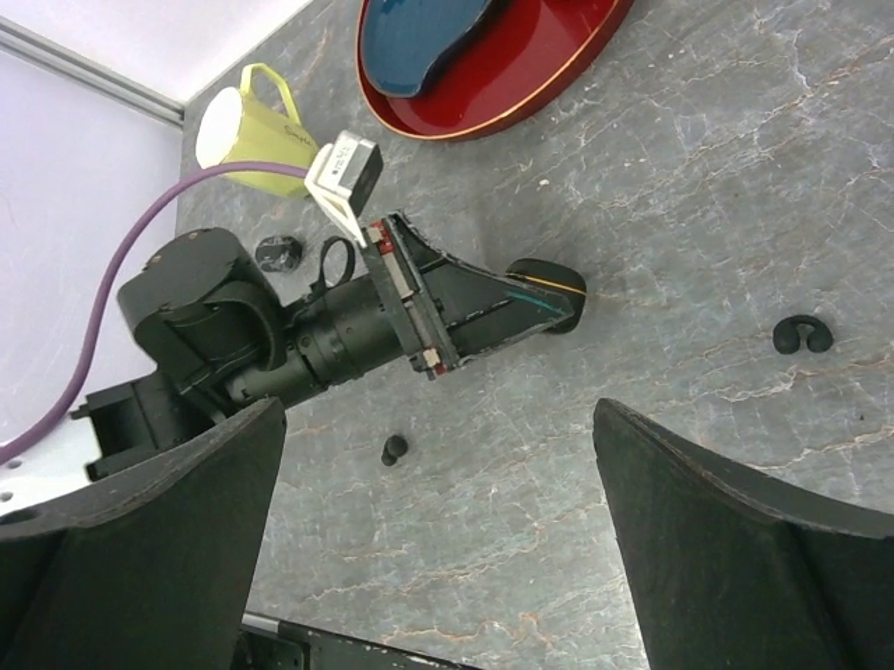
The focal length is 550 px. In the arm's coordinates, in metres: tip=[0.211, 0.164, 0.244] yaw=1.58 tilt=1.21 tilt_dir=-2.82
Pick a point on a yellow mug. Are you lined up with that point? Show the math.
Yellow mug: at (240, 129)
Spot straight below the gripper: (688, 436)
Error right in the image ≈ -0.324 m
Error up in the image ≈ 0.286 m
Image right, in the arm's axes = (cos(yaw), sin(yaw)) = (cos(1.58), sin(1.58)) = (-0.009, 1.000)
Image up, in the arm's axes = (-sin(yaw), cos(yaw)) = (-1.000, -0.009)
Move = error right × image right + error up × image up = -0.324 × (-0.009, 1.000) + 0.286 × (-1.000, -0.009) = (-0.283, -0.327) m
New position = tip + move = (0.211, 0.164) + (-0.283, -0.327) = (-0.072, -0.163) m
Length of the move = √((-0.283)² + (-0.327)²) = 0.432 m
Lined up (within 0.02 m)? 0.432 ≥ 0.02, so no
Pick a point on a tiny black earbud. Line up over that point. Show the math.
Tiny black earbud: at (787, 338)
Spot straight below the gripper: (688, 436)
Error right in the image ≈ 0.060 m
Error up in the image ≈ 0.049 m
Image right, in the arm's axes = (cos(yaw), sin(yaw)) = (cos(1.58), sin(1.58)) = (-0.009, 1.000)
Image up, in the arm's axes = (-sin(yaw), cos(yaw)) = (-1.000, -0.009)
Move = error right × image right + error up × image up = 0.060 × (-0.009, 1.000) + 0.049 × (-1.000, -0.009) = (-0.050, 0.060) m
New position = tip + move = (0.211, 0.164) + (-0.050, 0.060) = (0.161, 0.224) m
Length of the move = √((-0.050)² + 0.060²) = 0.078 m
Lined up before the move (within 0.02 m)? 0.078 ≥ 0.02, so no
